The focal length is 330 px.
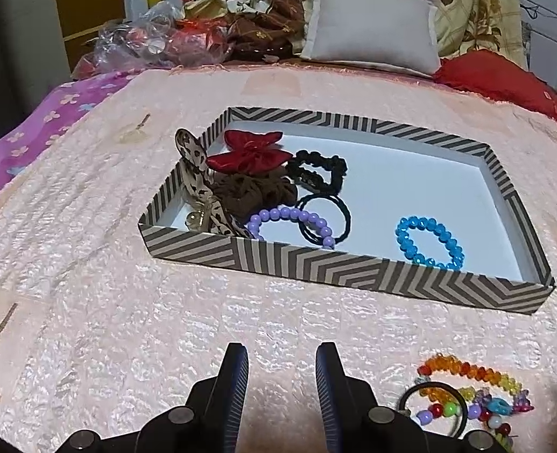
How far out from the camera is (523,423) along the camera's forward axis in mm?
143

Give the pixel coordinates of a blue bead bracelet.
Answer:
(428, 241)

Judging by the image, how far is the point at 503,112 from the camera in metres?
0.527

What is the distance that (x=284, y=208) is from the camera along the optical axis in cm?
28.3

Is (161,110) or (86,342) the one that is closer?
(86,342)

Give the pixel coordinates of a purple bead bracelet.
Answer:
(291,224)

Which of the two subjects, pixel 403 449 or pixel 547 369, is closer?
pixel 403 449

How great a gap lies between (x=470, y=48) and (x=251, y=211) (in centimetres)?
106.5

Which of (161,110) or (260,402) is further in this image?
(161,110)

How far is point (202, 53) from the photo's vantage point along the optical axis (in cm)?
79.5

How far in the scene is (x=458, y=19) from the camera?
0.808 meters

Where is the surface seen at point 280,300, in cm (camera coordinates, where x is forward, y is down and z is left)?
(22.8, 5.1, -0.1)

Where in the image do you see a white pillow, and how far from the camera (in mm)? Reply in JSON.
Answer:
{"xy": [368, 27], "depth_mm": 817}

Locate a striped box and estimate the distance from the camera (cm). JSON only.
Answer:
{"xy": [336, 275], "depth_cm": 22.4}

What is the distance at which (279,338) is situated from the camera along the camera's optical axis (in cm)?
20.5

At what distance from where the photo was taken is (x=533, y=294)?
0.624ft

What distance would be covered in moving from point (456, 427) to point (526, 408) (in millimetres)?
58

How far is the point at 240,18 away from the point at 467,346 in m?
0.980

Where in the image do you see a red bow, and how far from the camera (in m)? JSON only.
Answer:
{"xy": [247, 152], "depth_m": 0.334}

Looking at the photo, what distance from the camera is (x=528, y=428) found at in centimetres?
14.0

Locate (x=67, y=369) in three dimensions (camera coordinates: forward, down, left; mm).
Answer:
(181, 95, 150)

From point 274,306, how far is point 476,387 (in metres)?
0.152
